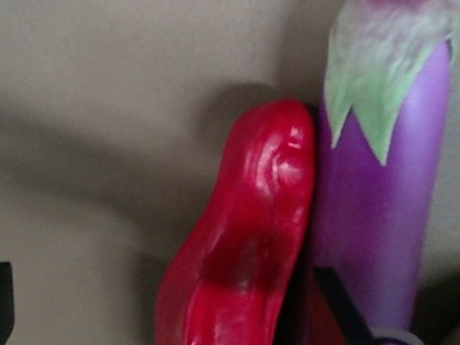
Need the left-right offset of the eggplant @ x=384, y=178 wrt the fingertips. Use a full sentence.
Seen from the wrist camera, the eggplant @ x=384, y=178 is offset from the fingertips by 2.4 inches right.

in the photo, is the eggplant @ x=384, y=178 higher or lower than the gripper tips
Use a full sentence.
The eggplant @ x=384, y=178 is higher in the photo.

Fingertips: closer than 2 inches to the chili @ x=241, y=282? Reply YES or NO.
YES

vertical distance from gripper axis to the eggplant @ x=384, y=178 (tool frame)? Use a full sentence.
For the arm to point straight at the eggplant @ x=384, y=178, its up/down shift in the gripper's own frame is 1.8 inches up.

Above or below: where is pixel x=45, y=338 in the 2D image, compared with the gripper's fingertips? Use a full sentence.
Pixel x=45, y=338 appears below the gripper's fingertips in the 2D image.

